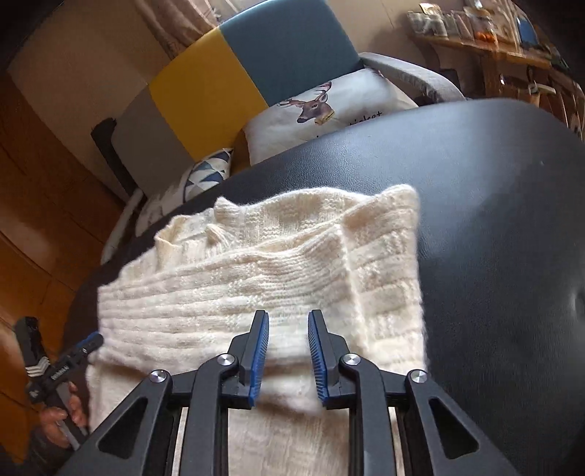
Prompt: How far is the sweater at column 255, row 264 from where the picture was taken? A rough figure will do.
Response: 16 cm.

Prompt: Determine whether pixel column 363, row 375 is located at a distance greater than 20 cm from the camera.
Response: No.

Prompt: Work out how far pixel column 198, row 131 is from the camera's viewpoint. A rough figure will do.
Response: 73 cm.

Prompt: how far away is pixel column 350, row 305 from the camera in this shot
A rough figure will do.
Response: 11 cm.

